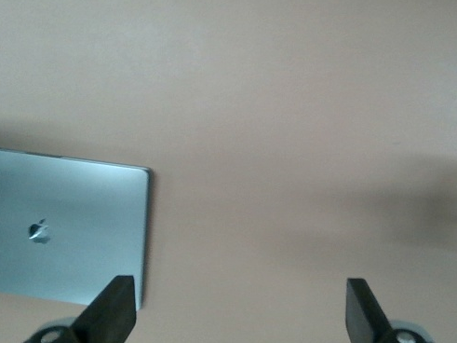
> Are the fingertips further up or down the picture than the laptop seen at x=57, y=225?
In the picture, the fingertips appear further down.
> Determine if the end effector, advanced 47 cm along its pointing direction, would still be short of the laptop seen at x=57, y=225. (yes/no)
No.
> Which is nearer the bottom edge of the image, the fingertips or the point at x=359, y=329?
The point at x=359, y=329 is closer to the bottom edge than the fingertips.
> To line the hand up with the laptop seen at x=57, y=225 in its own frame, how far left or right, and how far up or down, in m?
Shift 0.283 m left and 0.079 m down.
